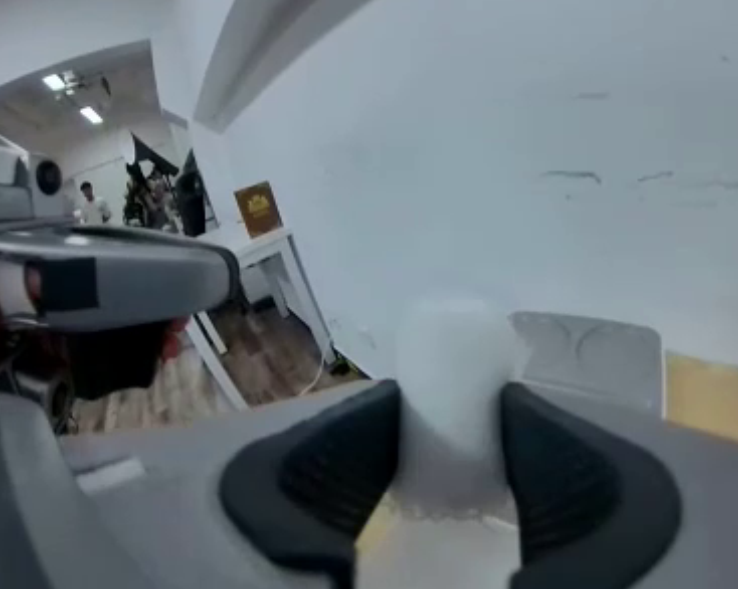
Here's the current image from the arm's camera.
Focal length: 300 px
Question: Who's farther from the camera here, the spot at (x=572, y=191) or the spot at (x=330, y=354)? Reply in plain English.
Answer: My answer is the spot at (x=330, y=354).

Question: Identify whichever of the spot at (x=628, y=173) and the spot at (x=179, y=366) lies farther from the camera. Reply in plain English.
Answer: The farther one is the spot at (x=179, y=366).

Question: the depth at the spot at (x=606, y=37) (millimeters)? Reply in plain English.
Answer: 186 millimetres, roughly.

